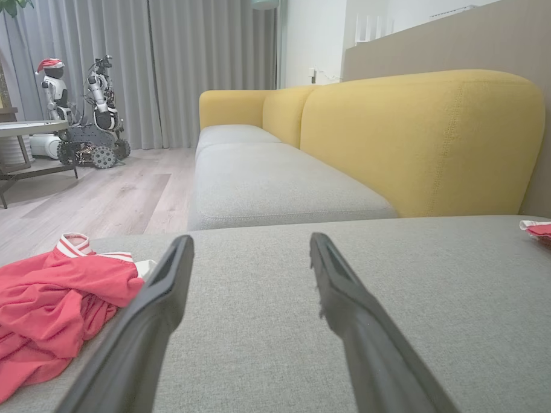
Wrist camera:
> Depth difference? pixel column 93, row 16 vs. pixel column 547, row 337. A rough figure will do.
276 centimeters
> Depth difference? pixel column 5, row 57 vs. pixel column 354, row 313. A rough figure will do.
277 centimeters
> Depth difference? pixel column 168, row 191 vs. pixel column 220, row 270. A rough figure will do.
158 centimeters
> Measure the straight-line distance from pixel column 93, row 16 to pixel column 547, row 337. A rough figure will do.
421 centimeters
> What's the depth to pixel column 238, row 379? A rough figure will do.
25 centimeters
> Tell me how far it is between pixel column 5, row 57 and pixel column 168, row 191. A rough figure will do.
275 centimeters
> How much is the distance from pixel column 238, row 379 to pixel column 354, row 313? A rough figure will do.
23 centimeters
